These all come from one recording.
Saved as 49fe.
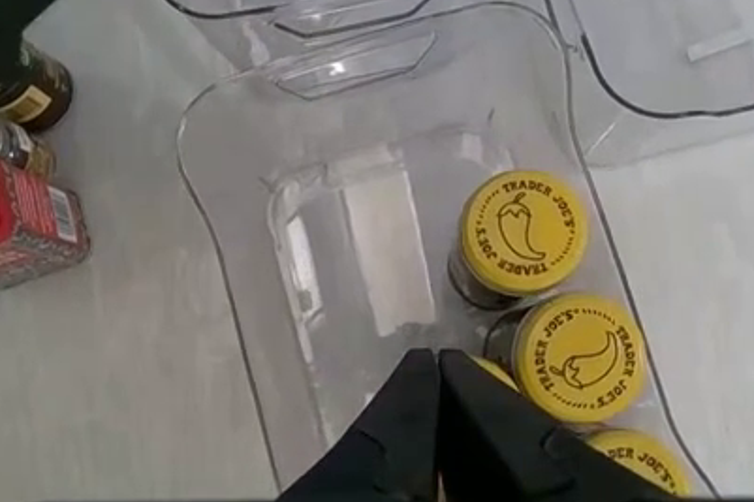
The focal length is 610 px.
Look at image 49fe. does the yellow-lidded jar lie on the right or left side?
right
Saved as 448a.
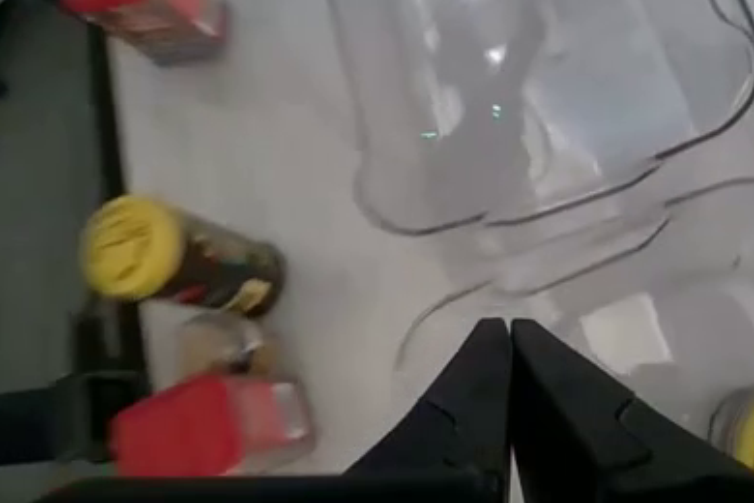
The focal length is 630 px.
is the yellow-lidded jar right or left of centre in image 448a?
left
